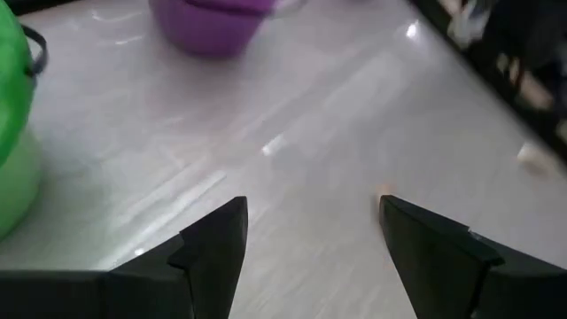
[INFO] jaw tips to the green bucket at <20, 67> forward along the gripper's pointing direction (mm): 25
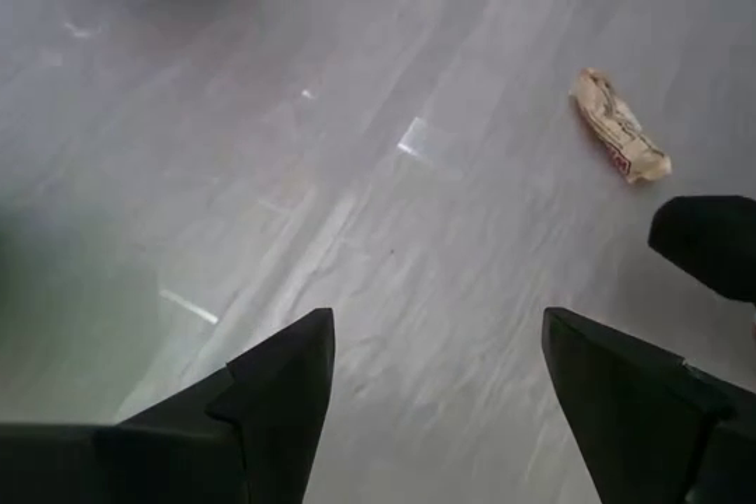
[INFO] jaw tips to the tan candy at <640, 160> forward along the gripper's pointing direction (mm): 169
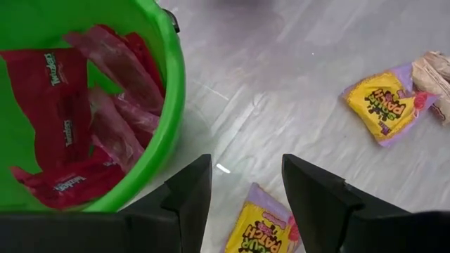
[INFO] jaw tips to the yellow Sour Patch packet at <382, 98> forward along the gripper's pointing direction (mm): 148
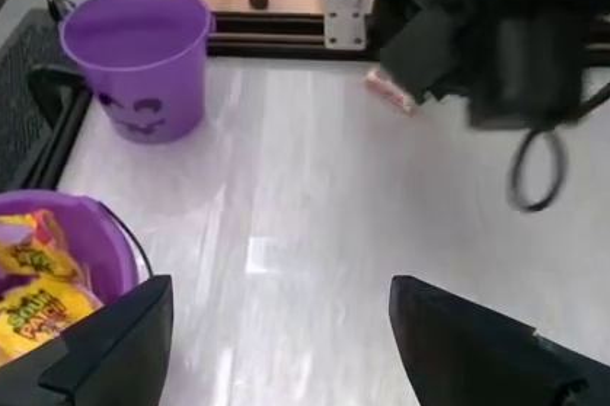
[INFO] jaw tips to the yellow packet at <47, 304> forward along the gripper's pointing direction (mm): 201
